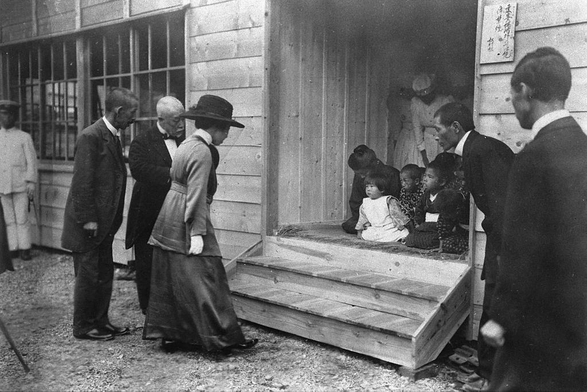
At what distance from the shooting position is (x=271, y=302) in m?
4.18

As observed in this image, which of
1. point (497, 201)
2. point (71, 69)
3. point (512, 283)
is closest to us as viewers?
point (512, 283)

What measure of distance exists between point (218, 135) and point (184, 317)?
1.27 metres

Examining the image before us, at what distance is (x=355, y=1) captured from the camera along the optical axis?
18.8 ft

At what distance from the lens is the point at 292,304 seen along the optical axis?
4055 mm

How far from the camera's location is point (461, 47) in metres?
5.92

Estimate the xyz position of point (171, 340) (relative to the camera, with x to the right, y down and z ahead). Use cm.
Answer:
(-85, 101, 376)

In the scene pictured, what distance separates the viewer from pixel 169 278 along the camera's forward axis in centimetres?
371

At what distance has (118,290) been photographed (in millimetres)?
5805

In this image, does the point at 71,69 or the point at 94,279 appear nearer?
the point at 94,279

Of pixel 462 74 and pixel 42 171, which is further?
pixel 42 171

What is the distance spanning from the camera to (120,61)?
6.66 metres

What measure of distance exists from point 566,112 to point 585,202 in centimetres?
36

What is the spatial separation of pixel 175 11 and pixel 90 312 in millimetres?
3245

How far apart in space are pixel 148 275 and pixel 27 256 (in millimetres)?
3622

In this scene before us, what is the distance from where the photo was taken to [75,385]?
3320 mm

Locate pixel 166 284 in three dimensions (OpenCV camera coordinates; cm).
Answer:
(-88, 61, 371)

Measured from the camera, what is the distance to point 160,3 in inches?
230

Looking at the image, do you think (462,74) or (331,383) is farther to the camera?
(462,74)

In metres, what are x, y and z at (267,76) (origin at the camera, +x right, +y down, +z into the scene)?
(-0.24, -1.08, 4.86)

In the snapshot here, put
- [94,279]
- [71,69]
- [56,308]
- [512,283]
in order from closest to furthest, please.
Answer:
1. [512,283]
2. [94,279]
3. [56,308]
4. [71,69]

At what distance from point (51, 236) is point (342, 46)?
4.92m

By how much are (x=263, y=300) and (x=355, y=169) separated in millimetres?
1989
